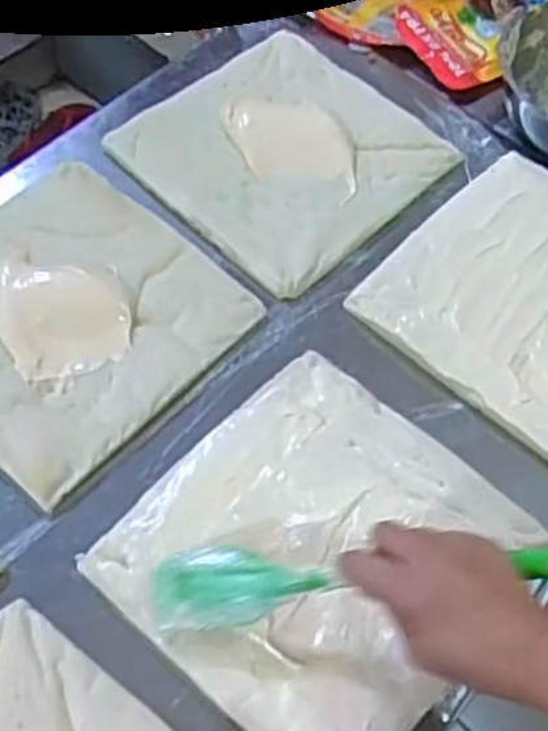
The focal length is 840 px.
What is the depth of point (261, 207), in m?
0.827
